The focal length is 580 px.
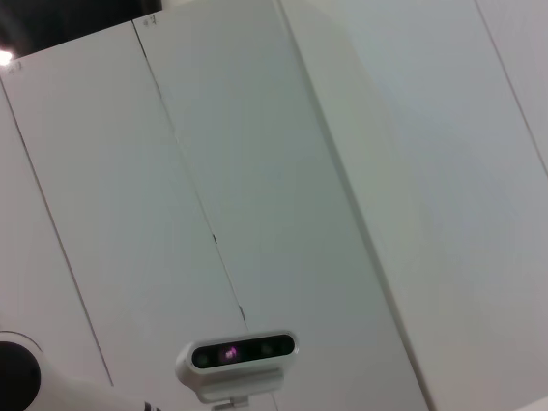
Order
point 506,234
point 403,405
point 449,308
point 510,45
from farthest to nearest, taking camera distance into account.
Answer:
point 403,405 → point 449,308 → point 506,234 → point 510,45

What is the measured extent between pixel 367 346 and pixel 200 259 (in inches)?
19.46

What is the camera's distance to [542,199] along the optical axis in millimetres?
738

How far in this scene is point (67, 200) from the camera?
1544 mm

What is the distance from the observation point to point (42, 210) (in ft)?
5.050

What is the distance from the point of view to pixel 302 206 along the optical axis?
5.112ft

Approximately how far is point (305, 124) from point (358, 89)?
1.244 ft

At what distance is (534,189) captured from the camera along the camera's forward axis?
29.33 inches

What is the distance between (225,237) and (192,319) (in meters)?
0.229

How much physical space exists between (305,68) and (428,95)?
70.6 cm

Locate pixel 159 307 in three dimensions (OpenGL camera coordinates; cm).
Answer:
(-29.5, -26.3, -152.7)

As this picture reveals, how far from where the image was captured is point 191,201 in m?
1.554

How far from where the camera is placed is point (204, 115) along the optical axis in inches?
62.07

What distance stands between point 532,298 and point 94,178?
3.679ft

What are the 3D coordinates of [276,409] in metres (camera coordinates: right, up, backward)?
(0.008, -0.526, -1.512)

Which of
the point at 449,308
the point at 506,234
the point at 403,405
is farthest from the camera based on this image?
the point at 403,405

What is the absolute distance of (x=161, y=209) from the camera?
1550 millimetres

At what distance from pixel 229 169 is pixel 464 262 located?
29.31 inches

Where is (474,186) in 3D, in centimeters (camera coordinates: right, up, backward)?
(30.3, 2.9, -88.2)

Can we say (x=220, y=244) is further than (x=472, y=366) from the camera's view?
Yes

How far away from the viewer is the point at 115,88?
158.0cm

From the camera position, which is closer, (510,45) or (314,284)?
(510,45)

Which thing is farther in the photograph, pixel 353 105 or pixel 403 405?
pixel 403 405
